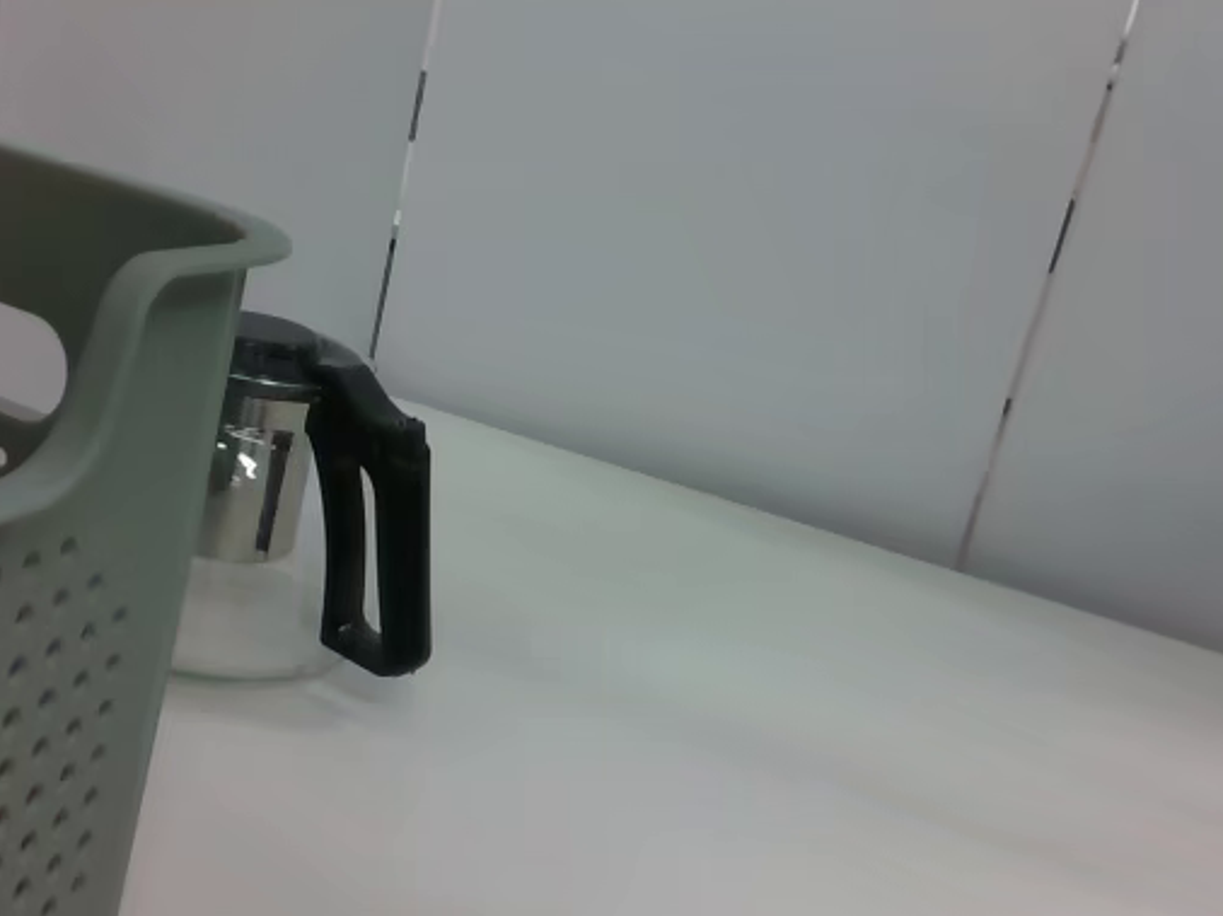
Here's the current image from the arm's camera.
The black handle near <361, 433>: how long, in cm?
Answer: ~10.9 cm
